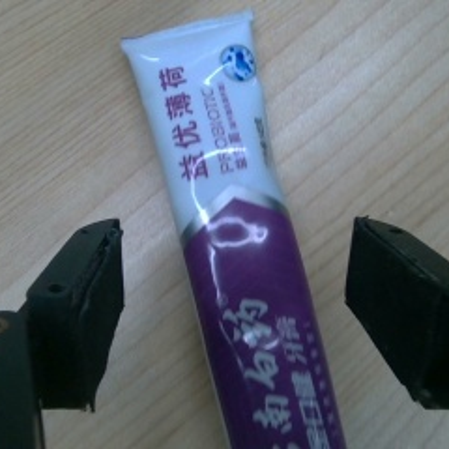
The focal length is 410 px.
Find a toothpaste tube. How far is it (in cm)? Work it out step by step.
Pixel: (191, 60)
Edges: (184, 253), (292, 229)
Span in the image = √((292 − 184)² + (253 − 229)²) = 111 px
Physical span ≈ 3.3 cm
Distance from the camera = focal length × physical span ÷ span in the image = 410 × 3.3 ÷ 111 = 12.2 cm
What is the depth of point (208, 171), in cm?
12.3
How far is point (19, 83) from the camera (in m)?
0.148
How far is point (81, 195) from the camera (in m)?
0.143
